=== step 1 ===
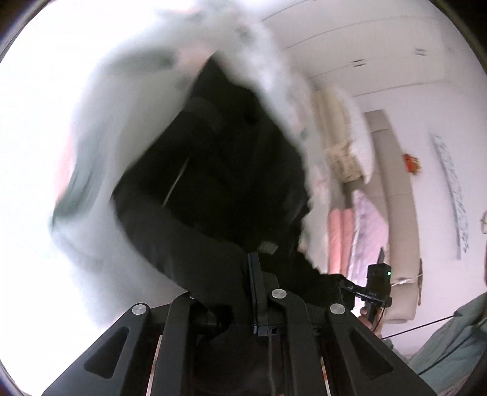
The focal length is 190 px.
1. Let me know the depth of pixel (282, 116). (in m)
0.673 m.
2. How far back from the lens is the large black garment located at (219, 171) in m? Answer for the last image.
0.276 m.
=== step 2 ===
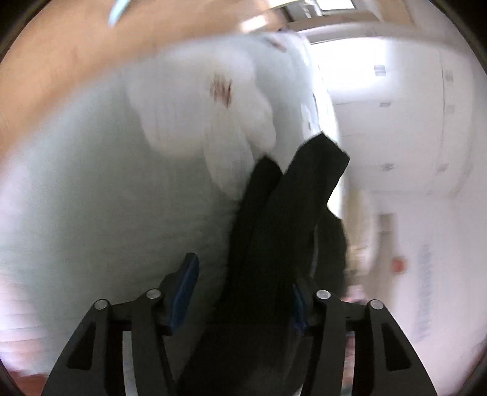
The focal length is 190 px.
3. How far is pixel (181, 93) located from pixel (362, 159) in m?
2.539 m.
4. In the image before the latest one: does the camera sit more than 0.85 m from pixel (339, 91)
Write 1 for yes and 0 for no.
1
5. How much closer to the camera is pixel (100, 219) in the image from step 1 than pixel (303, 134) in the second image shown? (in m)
0.170 m.
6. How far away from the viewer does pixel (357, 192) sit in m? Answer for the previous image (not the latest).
0.868 m.
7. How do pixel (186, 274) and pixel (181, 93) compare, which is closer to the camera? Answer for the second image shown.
Pixel (186, 274).
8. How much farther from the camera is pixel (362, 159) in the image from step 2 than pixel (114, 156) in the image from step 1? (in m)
1.787 m.
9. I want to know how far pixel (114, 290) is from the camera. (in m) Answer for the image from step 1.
0.199 m.
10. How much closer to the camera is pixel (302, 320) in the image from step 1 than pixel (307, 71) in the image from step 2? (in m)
0.414 m.
